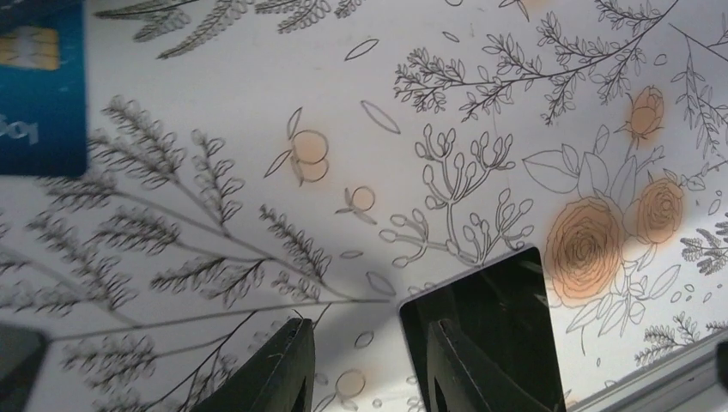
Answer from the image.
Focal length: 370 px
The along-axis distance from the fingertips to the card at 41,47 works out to 0.010 meters.
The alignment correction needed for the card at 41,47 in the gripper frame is 0.069 meters to the left and 0.069 meters up.
